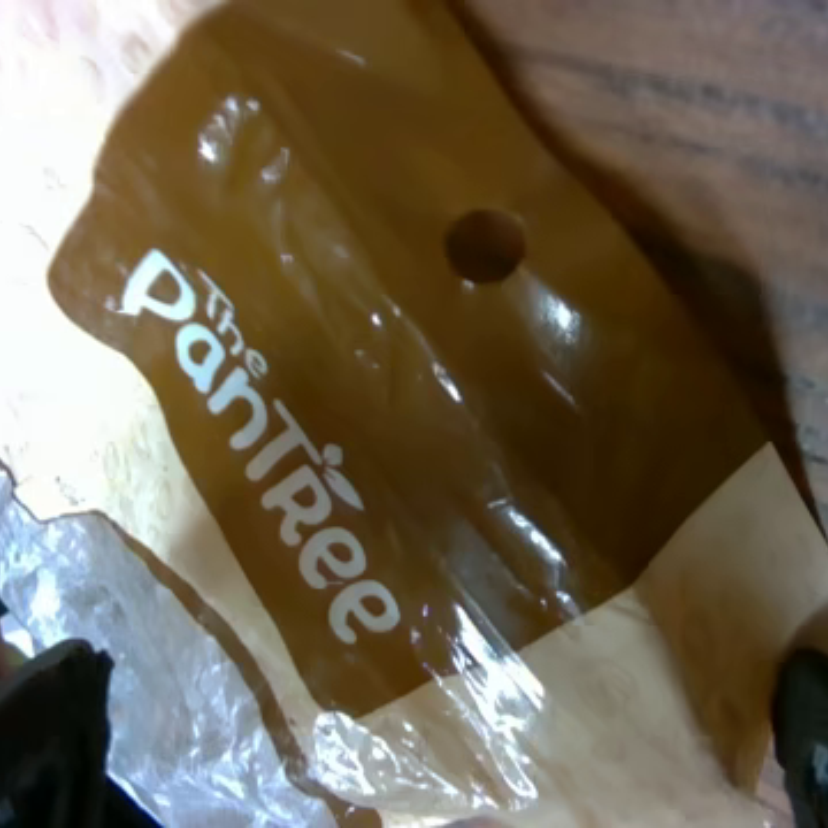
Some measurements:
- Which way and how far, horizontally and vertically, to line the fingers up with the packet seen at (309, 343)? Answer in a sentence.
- Depth aside, aligning with the packet needs a move of 1.5 cm left and 4.5 cm up.
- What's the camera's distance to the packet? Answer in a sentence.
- Along the camera's viewing axis, the packet is 7.9 cm out.
